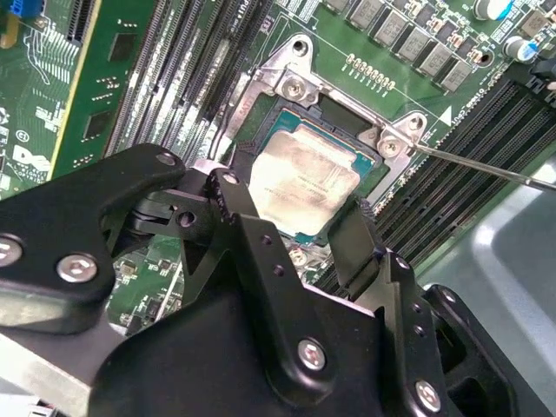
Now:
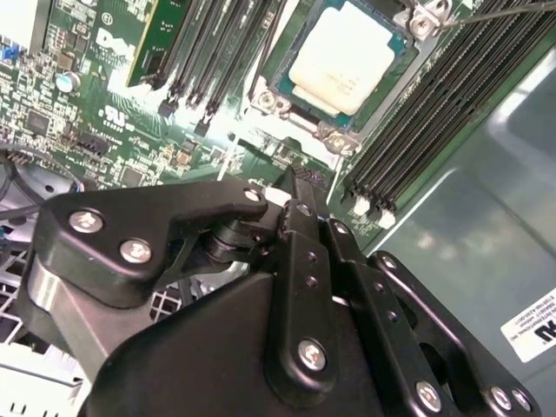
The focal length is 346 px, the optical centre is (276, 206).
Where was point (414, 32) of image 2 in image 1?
[383, 152]
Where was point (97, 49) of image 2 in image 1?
[16, 166]
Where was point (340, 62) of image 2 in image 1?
[297, 186]
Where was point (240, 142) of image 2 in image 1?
hidden
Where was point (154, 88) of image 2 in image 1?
hidden
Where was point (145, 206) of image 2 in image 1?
on the gripper
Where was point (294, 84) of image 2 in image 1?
hidden
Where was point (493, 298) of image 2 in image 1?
out of view
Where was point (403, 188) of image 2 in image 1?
hidden
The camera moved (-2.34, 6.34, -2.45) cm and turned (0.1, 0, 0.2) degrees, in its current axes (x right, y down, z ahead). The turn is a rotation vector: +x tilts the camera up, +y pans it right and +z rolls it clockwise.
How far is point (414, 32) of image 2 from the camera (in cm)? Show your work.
Same point in image 1: (383, 152)
Lens distortion: small
Corrected for the turn = (383, 152) rotated by (-0.1, 0, -0.2) degrees = (383, 152)
Parallax in y = 152 - 32 = 120 px
Pixels from centre = 152 - 206 = -54 px
Depth = (focal length * move down - pixels from centre * move ahead) / parallax = (346 * 6.34 - (-54) * (-2.45)) / 120 = (2193.64 - 132.3) / 120 = 2061.34 / 120 = 17.2 cm
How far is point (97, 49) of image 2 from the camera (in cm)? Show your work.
Same point in image 1: (16, 166)
Lens distortion: small
Corrected for the turn = (16, 166) rotated by (-0.1, 0, -0.2) degrees = (16, 168)
Parallax in y = 168 - 49 = 119 px
Pixels from centre = 168 - 206 = -38 px
Depth = (focal length * move down - pixels from centre * move ahead) / parallax = (346 * 6.34 - (-38) * (-2.45)) / 119 = (2193.64 - 93.1) / 119 = 2100.54 / 119 = 17.7 cm
